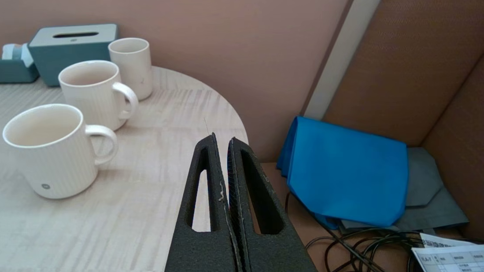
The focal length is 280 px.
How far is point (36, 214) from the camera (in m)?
0.349
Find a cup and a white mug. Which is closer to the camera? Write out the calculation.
Cup: pixel (136, 75), depth ≈ 52.3 cm
White mug: pixel (46, 134), depth ≈ 37.6 cm
Comparison: 37.6 < 52.3
Closer: white mug
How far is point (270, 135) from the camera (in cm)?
87.6
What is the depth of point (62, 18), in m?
0.629
